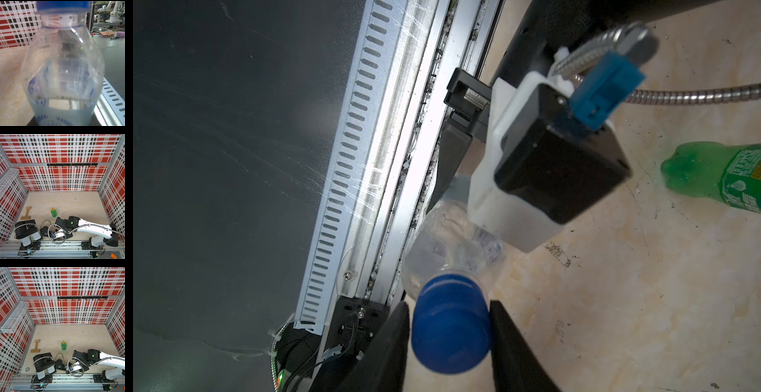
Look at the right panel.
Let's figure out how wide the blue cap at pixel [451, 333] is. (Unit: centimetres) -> Somewhere near 3 cm.
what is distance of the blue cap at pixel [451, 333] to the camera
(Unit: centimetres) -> Maybe 8 cm.
